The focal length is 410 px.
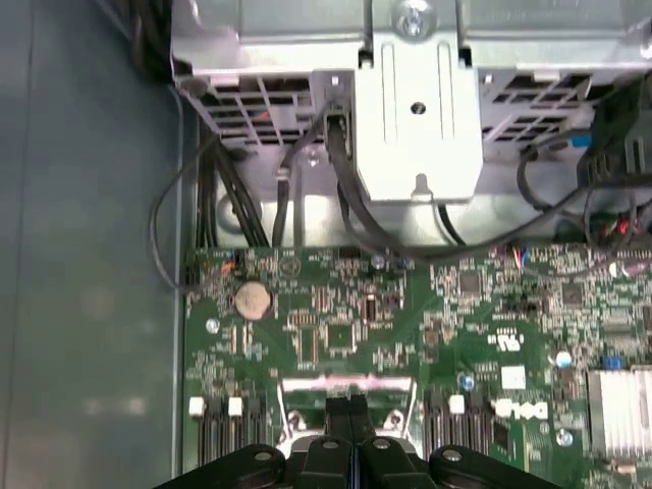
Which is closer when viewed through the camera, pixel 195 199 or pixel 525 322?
pixel 525 322

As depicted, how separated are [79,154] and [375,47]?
0.12m

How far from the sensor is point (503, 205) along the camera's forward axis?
0.25 metres

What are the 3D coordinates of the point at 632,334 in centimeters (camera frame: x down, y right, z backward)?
(4.8, 17.3, -22.5)

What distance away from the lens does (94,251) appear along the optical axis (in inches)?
5.87

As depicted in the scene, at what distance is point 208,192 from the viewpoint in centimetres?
25.2

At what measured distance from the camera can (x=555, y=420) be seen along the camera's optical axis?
0.726 ft

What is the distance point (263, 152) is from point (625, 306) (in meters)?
0.23

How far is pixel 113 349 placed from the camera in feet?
0.53

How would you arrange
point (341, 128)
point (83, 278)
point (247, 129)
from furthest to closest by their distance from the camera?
1. point (247, 129)
2. point (341, 128)
3. point (83, 278)

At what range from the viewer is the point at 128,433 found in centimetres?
17.1

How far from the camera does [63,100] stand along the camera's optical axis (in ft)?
0.44

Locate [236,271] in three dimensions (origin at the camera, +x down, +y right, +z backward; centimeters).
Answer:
(1.3, -5.0, -23.2)

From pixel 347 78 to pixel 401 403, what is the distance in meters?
0.17

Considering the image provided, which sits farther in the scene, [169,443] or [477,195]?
[477,195]

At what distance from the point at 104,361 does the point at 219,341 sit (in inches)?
3.13

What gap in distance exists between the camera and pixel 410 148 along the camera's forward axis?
154 mm
